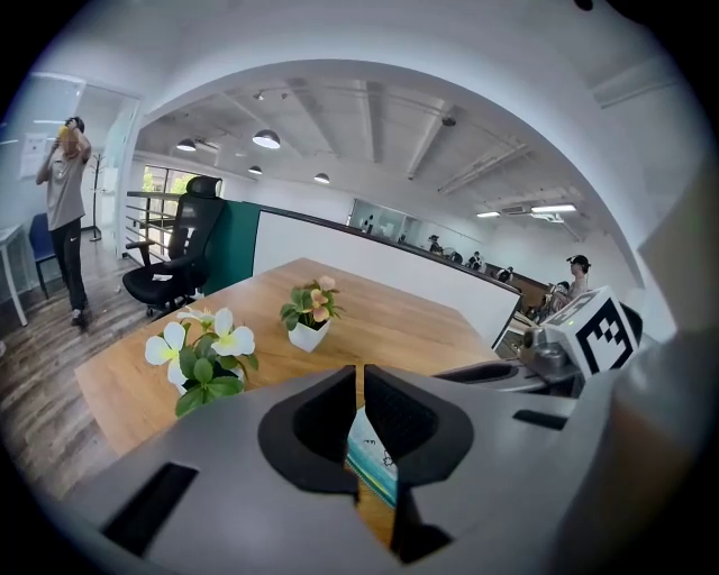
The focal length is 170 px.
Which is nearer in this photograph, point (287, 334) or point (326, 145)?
point (287, 334)

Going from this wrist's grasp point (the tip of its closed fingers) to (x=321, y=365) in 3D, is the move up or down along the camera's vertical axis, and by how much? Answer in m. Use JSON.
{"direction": "down", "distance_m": 0.109}

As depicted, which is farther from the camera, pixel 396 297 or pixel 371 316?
pixel 396 297

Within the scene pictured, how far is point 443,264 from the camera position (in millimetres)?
894

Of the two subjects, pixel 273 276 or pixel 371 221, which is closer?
pixel 273 276

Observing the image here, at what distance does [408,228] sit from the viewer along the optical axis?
5513mm

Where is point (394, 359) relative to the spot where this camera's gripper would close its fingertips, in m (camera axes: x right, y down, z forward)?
(0.083, 0.135, 0.278)

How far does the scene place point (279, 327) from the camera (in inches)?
14.52

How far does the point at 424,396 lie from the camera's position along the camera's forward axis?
0.061m

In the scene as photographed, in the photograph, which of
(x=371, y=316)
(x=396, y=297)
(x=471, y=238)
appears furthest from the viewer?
(x=471, y=238)

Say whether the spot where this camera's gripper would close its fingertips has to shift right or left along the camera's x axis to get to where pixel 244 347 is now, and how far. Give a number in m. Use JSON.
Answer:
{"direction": "left", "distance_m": 0.124}

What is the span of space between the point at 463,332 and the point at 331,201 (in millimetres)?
5911

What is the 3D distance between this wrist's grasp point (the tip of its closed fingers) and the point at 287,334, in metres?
0.306

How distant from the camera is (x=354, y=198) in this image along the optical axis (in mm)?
5432

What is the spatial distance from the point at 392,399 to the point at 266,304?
17.54 inches

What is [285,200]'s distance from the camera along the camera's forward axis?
5.570 m

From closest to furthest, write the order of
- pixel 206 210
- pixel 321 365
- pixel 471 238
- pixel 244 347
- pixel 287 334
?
pixel 244 347
pixel 321 365
pixel 287 334
pixel 206 210
pixel 471 238

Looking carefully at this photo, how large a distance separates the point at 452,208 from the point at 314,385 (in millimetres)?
6479

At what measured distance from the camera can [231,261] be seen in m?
1.070

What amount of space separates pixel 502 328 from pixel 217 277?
2190mm

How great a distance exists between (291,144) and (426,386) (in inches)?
250.61

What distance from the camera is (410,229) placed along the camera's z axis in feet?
18.093

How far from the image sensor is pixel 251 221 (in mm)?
967

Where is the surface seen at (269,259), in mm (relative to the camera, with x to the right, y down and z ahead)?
(-567, -147, 1007)

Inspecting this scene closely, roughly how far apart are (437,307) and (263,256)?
1101 millimetres

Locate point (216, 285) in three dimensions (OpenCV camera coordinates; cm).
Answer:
(-117.6, 2.4, 117.0)

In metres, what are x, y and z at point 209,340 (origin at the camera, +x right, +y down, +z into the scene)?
(-0.141, 0.055, 0.126)
